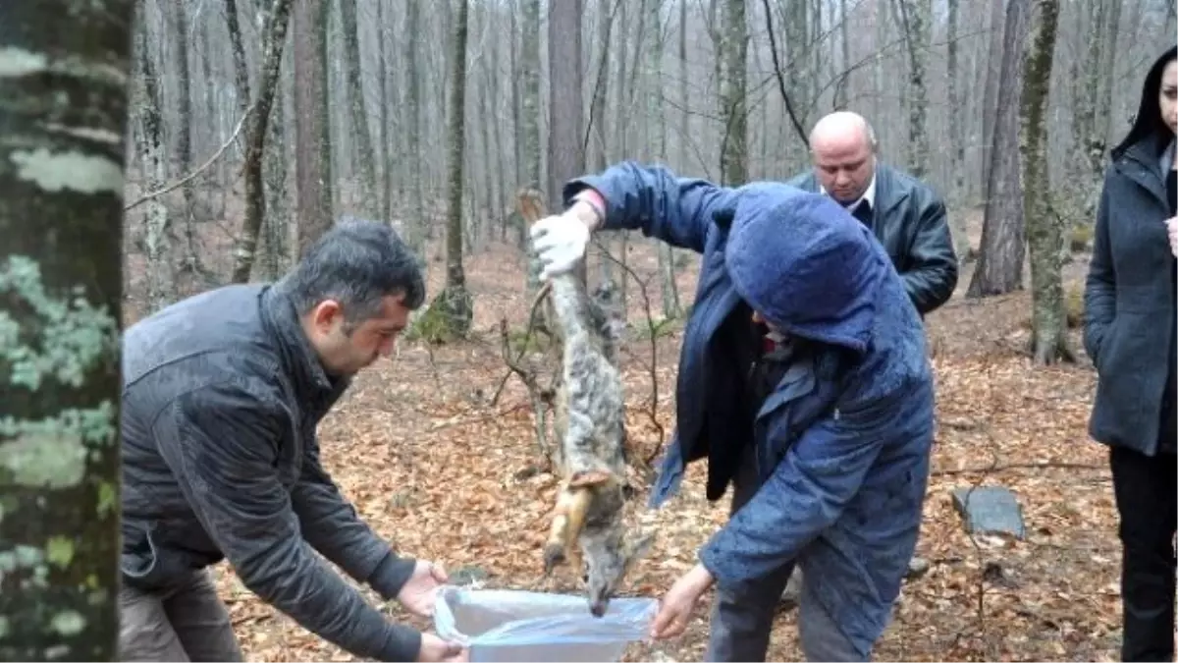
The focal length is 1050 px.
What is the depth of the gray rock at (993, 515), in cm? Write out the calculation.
Opposite edges: (954, 505), (1022, 514)
Actual span ≈ 30.0 cm
Span in the image = √((1022 - 954)² + (514 - 505)²) = 69 px
Depth = focal length × actual span / span in the image = 1050 × 30.0 / 69 = 456.5 cm
